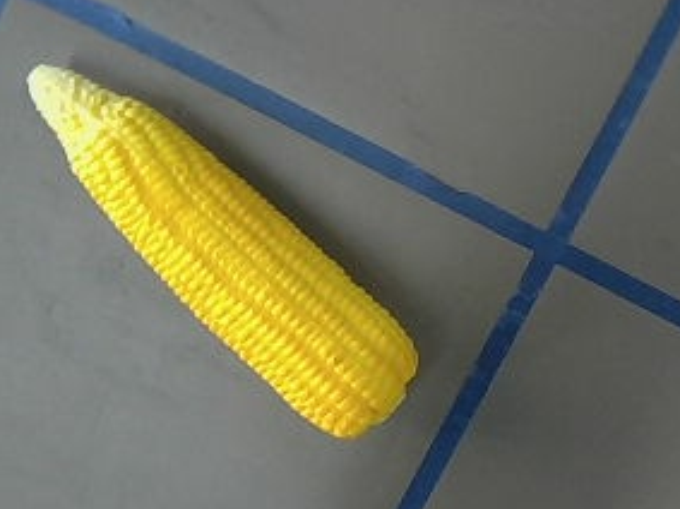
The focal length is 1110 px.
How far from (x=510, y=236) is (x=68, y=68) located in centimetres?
18.7

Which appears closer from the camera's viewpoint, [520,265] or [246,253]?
[246,253]

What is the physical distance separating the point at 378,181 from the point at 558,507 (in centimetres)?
15.6

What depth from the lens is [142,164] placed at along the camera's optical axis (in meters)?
0.41

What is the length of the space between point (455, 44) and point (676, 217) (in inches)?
4.46

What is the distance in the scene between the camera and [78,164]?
42.1 cm

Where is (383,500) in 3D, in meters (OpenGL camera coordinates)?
(0.018, -0.103, -0.467)

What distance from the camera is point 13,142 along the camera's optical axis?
457 millimetres

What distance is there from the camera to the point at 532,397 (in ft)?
1.49

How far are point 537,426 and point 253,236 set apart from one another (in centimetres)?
14.4

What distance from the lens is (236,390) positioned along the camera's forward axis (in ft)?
1.53

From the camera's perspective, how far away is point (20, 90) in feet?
1.49

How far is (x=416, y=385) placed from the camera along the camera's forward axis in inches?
18.05

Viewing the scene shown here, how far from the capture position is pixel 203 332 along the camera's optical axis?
463mm

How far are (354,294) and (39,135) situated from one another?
143mm

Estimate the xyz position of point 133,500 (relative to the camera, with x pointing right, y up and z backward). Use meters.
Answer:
(-0.084, -0.102, -0.476)

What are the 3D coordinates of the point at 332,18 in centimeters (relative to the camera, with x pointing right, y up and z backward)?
(-0.3, 9.3, -43.8)

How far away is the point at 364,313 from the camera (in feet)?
1.38

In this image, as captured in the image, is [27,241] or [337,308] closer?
[337,308]

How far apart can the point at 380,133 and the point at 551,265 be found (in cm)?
8.7
